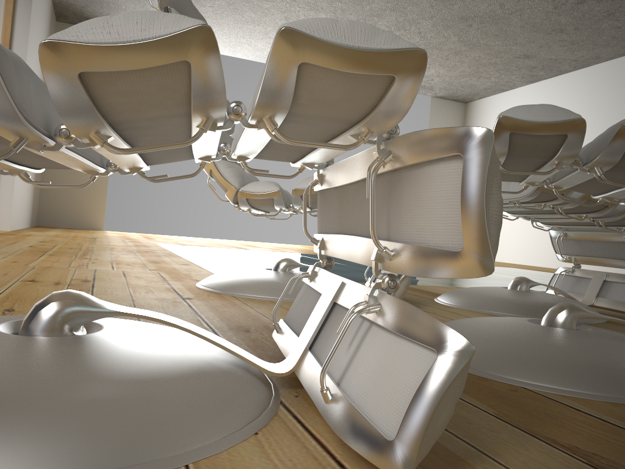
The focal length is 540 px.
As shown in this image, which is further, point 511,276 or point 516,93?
point 516,93

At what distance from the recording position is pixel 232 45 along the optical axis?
268 inches

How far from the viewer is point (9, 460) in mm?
397

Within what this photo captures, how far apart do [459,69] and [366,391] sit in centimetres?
707

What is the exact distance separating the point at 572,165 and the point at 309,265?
1.02 meters

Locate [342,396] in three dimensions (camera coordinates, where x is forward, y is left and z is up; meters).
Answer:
(0.50, -0.03, -0.17)

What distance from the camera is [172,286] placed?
5.42 feet

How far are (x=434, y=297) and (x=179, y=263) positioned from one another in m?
1.23

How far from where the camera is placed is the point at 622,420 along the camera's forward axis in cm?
68

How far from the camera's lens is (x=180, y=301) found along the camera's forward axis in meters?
1.37

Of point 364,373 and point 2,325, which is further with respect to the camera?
point 2,325

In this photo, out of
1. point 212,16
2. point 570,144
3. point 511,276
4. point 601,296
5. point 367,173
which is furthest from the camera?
point 212,16

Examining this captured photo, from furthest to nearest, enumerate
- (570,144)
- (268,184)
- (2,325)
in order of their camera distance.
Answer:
(268,184), (570,144), (2,325)

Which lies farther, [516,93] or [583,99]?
[516,93]

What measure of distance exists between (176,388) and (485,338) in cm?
60

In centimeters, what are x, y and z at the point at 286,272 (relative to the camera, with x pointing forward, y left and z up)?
(174, 8, -17)

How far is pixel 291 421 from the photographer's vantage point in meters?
0.58

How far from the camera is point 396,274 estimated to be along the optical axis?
153 centimetres

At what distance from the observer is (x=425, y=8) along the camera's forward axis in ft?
17.2

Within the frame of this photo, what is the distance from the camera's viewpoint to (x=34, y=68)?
4979 millimetres

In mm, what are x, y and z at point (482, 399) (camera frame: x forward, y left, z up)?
(718, -226, -241)

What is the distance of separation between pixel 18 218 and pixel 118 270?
3451 mm

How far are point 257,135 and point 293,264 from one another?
1193 mm
